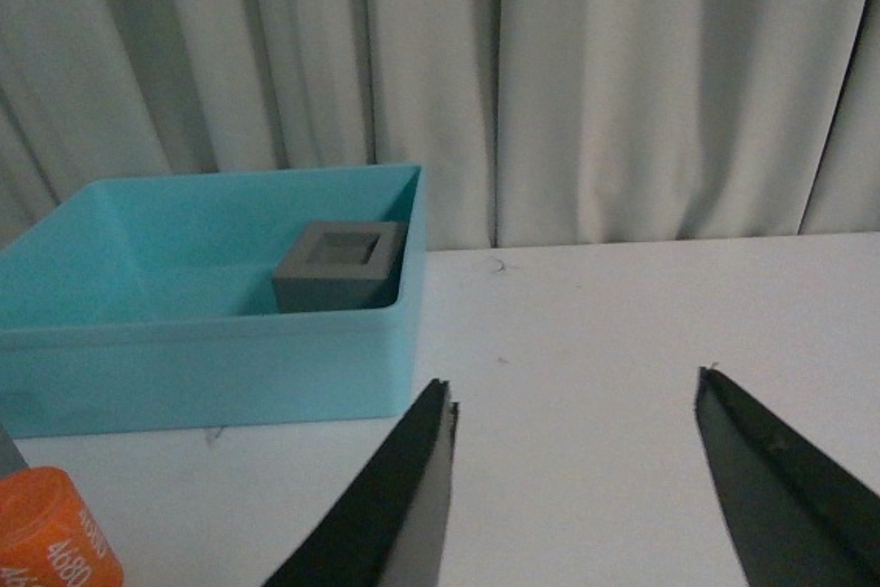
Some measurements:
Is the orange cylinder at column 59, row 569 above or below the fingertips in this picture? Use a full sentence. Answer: The orange cylinder at column 59, row 569 appears below the fingertips in the picture.
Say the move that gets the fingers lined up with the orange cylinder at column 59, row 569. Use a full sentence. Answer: In the plane at right angles to the fingers, the tool must move to align with the orange cylinder at column 59, row 569 by 222mm to the left and 215mm down.
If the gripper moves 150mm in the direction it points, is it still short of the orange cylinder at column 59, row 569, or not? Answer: no
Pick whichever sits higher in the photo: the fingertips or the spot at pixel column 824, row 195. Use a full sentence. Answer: In the photo, the spot at pixel column 824, row 195 appears higher than the fingertips.
